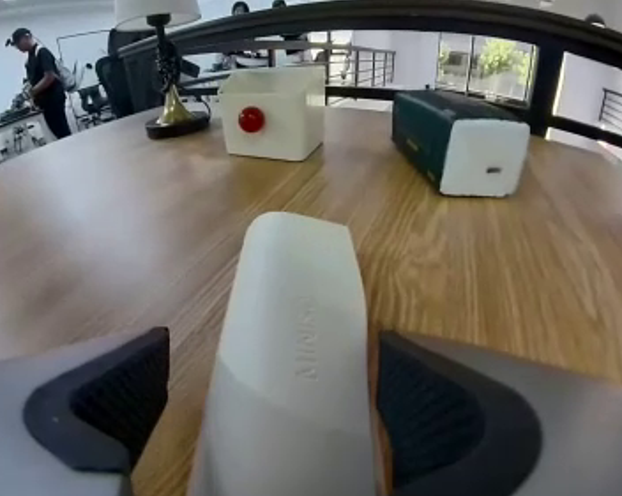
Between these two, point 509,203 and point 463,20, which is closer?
point 509,203

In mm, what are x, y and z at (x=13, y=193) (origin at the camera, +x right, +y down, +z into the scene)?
(-444, -66, 247)

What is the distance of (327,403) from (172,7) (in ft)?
1.728

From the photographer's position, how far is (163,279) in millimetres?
159

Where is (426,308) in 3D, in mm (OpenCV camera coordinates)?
(67, 35, 153)

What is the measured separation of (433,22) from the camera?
45.7 centimetres

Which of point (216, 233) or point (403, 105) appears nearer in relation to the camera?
point (216, 233)

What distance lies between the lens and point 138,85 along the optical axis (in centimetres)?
96.8

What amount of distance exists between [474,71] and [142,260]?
19.818 feet

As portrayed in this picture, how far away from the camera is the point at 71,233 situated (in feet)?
0.614

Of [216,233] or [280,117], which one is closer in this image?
[216,233]

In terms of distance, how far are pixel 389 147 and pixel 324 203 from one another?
0.603 ft

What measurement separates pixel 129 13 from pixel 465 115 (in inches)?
19.97

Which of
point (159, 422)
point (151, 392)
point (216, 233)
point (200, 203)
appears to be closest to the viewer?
point (151, 392)

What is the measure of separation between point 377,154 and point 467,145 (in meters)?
0.134

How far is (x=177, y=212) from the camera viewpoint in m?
0.221

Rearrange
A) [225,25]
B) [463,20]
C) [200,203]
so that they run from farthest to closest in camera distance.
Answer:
1. [225,25]
2. [463,20]
3. [200,203]

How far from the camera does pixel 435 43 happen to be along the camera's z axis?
4.020 metres

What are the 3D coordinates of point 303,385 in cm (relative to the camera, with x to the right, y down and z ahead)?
(-0.2, 4.5, 8.4)

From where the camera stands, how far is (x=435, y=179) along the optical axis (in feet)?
0.823

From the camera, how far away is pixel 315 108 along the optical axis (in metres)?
0.307

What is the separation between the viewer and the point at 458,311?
0.151 meters
